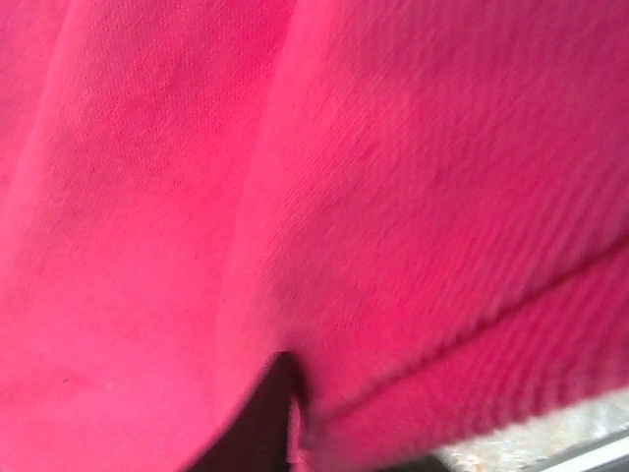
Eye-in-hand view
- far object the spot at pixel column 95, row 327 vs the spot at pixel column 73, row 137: spot at pixel column 95, row 327
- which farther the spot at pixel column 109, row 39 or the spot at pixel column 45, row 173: spot at pixel column 45, row 173
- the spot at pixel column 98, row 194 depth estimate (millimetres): 153
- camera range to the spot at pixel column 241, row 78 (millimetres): 134
